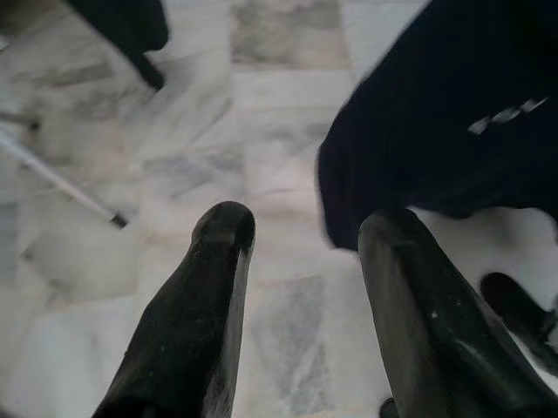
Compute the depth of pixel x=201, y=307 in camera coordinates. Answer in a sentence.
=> The z-distance from the camera to pixel x=201, y=307 is 60 mm.
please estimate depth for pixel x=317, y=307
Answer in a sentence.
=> The distance from the camera to pixel x=317, y=307 is 669 mm.
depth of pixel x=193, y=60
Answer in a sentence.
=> From the viewpoint of this photo, pixel x=193, y=60 is 945 mm away.
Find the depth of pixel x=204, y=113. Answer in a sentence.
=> The distance from the camera to pixel x=204, y=113 is 881 mm.
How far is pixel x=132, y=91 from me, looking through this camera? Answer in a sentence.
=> In camera coordinates, pixel x=132, y=91 has a depth of 946 mm.
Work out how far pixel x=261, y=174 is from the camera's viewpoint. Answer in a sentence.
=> In camera coordinates, pixel x=261, y=174 has a depth of 803 mm.
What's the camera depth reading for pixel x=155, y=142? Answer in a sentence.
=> Pixel x=155, y=142 lies at roughly 876 mm from the camera.
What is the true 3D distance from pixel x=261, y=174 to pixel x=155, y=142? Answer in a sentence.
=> The distance of pixel x=261, y=174 from pixel x=155, y=142 is about 293 mm.
